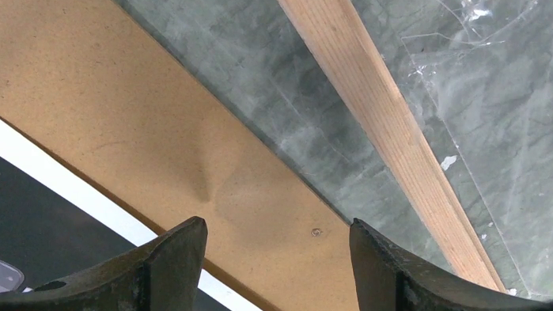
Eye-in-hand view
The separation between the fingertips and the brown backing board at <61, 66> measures 10.2 centimetres.
